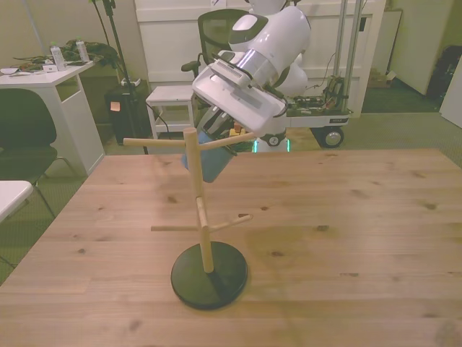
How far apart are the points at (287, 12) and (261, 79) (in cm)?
14.4
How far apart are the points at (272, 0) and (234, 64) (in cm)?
29.3
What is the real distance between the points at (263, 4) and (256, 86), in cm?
32.6
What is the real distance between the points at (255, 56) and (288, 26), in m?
0.085
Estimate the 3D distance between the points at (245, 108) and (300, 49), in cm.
17.3
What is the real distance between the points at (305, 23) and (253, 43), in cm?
10.7
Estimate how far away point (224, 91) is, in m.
0.580
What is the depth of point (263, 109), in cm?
53.5
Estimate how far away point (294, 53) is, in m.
0.569
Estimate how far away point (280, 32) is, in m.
0.550
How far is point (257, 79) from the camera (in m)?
0.551
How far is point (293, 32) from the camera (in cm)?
55.2
